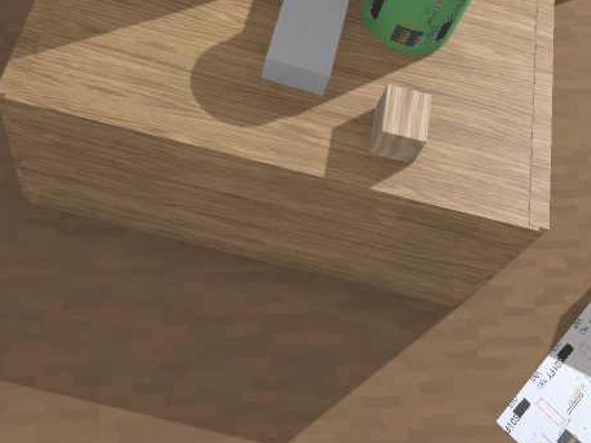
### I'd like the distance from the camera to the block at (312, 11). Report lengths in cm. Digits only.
64.2

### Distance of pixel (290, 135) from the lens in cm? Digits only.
61.8

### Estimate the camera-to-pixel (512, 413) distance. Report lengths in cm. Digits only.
75.1

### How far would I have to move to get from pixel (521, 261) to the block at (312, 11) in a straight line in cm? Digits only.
35.6

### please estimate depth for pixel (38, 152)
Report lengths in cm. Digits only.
65.1

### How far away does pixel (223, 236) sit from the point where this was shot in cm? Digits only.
73.5

